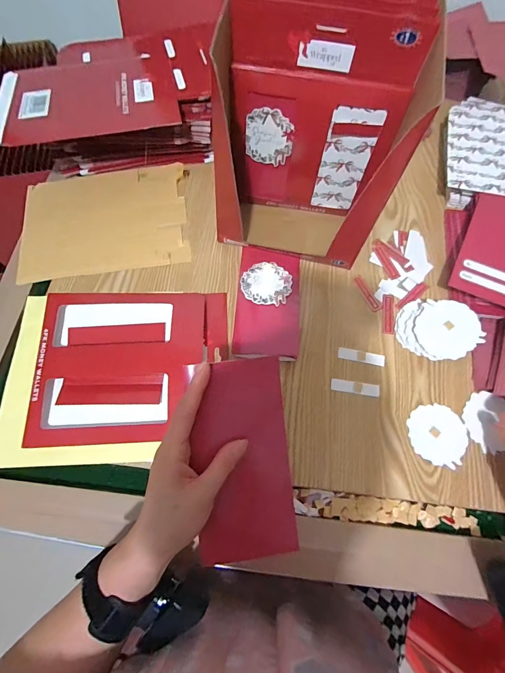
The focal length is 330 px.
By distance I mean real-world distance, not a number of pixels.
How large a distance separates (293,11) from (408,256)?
315 mm

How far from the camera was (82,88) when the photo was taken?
0.460 meters

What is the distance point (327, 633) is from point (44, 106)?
28.79 inches

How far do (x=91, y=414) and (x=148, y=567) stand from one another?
195 mm

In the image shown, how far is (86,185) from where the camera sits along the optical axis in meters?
0.502

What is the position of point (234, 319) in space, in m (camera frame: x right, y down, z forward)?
(-0.024, -0.022, 0.439)

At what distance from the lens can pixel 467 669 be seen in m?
0.585

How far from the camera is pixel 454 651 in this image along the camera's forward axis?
617 mm

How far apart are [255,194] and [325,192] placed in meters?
0.101

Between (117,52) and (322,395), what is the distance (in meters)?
0.609

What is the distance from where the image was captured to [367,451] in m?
0.384

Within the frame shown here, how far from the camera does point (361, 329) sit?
44.1 centimetres

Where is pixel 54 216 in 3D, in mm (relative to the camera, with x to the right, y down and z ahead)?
(-287, -174, 483)

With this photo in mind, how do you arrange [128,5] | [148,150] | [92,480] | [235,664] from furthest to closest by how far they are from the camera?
[128,5] > [148,150] > [92,480] > [235,664]

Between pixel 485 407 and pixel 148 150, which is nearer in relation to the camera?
pixel 485 407

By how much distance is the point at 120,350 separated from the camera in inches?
16.65

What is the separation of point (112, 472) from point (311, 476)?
227 mm

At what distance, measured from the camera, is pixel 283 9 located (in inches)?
12.10

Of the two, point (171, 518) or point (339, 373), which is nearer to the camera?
point (171, 518)

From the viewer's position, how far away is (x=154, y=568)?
0.836 ft

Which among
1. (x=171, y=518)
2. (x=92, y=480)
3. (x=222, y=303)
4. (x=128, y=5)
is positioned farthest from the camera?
(x=128, y=5)

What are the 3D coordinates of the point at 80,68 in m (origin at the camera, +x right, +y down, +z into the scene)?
(-0.250, -0.391, 0.486)

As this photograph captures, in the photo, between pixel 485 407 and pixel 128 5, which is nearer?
pixel 485 407
